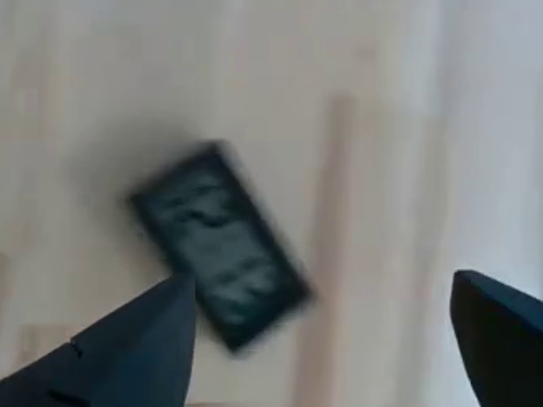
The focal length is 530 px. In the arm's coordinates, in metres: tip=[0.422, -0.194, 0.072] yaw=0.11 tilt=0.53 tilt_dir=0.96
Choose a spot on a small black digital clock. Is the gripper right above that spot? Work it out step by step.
Small black digital clock: pixel (196, 209)
Spot straight below the gripper: (248, 264)
Offset right in the image ≈ -0.017 m
Offset up in the image ≈ 0.017 m
Image right, in the arm's axes = (cos(yaw), sin(yaw)) = (cos(0.11), sin(0.11)) = (0.994, 0.110)
Image up, in the arm's axes = (-sin(yaw), cos(yaw)) = (-0.110, 0.994)
Move = offset right × image right + offset up × image up = -0.017 × (0.994, 0.110) + 0.017 × (-0.110, 0.994) = (-0.019, 0.015) m
Goal = tip + move = (0.422, -0.194) + (-0.019, 0.015) = (0.403, -0.179) m
Distance to move = √((-0.019)² + 0.015²) = 0.024 m
Lined up (within 0.02 m)? 0.024 ≥ 0.02, so no
